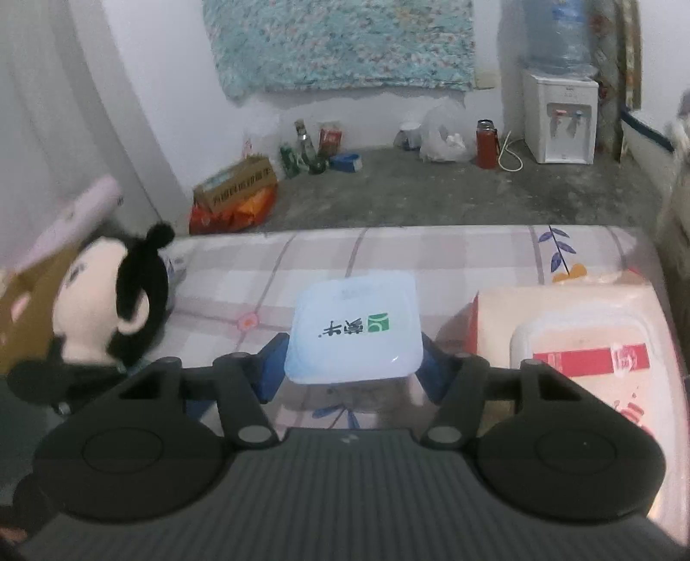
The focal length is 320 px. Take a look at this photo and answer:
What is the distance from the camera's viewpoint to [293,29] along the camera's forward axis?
118.8 centimetres

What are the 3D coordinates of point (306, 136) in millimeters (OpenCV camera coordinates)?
(-218, -640, 1531)

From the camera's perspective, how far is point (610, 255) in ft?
0.60

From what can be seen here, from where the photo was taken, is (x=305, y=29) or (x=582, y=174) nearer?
(x=582, y=174)

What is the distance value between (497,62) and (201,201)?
1.40m

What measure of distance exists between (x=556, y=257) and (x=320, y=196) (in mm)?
1186

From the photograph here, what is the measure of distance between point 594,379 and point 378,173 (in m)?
1.31

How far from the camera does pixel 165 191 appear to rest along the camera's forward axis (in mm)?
1326

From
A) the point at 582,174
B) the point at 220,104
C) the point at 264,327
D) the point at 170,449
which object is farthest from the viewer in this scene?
the point at 220,104

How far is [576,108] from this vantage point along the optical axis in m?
0.89

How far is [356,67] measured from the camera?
1.27 meters

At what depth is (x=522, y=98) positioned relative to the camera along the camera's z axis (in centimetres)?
114.7

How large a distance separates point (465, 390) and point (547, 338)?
84 mm

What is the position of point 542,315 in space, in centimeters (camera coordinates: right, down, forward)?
(9.4, 2.6, 13.5)

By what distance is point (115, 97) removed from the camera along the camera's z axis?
1.00 metres

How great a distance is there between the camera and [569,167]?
1043 millimetres

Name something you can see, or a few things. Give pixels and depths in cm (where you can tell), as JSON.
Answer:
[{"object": "wipes pack", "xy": [582, 345], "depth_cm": 11.6}, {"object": "plush doll", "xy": [108, 311], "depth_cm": 20.6}, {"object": "yogurt cup", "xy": [354, 328], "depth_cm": 12.6}, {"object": "red flask", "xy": [485, 145], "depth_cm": 110.8}, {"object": "water dispenser", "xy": [561, 121]}, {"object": "brown cardboard box", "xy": [22, 311]}]

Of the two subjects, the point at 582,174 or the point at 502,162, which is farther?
the point at 502,162
